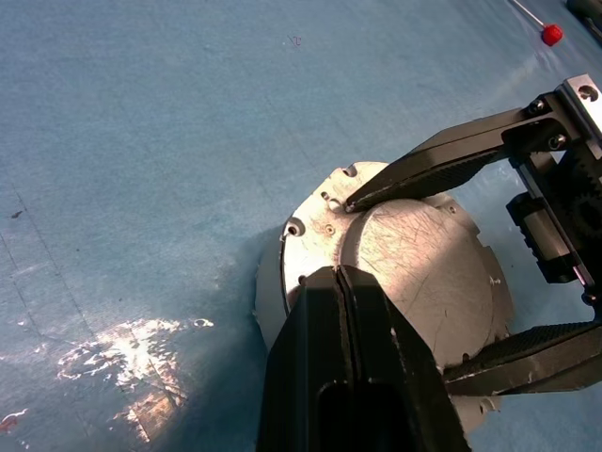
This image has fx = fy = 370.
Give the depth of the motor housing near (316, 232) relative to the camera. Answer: I'd estimate 4.5 in.
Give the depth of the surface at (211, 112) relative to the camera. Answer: I'd estimate 6.9 in.
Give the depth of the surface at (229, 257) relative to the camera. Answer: I'd estimate 5.7 in.
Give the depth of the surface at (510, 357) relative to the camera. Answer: I'd estimate 4.2 in.
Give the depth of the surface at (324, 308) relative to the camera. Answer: I'd estimate 3.0 in.
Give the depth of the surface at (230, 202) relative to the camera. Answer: I'd estimate 6.2 in.
